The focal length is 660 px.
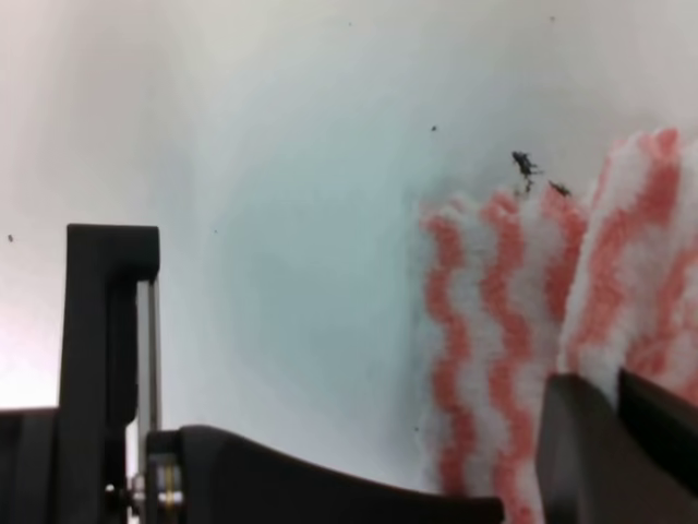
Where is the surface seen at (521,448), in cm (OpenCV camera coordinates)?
(3.8, 3.5, 13.8)

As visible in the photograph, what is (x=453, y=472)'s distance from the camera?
0.144m

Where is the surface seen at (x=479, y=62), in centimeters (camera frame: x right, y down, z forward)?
(3.3, -5.1, 15.6)

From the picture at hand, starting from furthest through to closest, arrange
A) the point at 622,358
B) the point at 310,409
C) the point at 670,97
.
the point at 310,409 → the point at 670,97 → the point at 622,358

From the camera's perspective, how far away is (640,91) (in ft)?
0.467

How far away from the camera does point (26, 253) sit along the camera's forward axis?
219 millimetres

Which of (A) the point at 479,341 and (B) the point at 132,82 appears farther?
(B) the point at 132,82

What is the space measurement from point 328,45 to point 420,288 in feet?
0.223

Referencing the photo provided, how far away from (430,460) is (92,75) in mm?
150

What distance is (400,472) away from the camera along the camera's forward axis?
169 mm

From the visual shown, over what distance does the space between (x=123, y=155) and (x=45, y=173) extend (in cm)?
3.2

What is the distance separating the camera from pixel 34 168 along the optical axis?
0.705 ft

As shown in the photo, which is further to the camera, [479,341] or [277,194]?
[277,194]

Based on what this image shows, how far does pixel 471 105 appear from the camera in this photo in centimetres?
15.7

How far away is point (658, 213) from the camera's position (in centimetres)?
11.9

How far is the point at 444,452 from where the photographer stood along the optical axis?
0.145m

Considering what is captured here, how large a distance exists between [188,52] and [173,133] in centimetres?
2.3

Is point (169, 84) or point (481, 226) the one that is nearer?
point (481, 226)

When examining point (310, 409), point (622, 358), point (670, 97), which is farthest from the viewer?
point (310, 409)

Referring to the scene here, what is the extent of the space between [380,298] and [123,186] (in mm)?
89

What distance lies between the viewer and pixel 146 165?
19.8 centimetres

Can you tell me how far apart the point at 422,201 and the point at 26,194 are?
0.133m

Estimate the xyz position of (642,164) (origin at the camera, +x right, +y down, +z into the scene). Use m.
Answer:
(0.054, -0.021, 0.118)
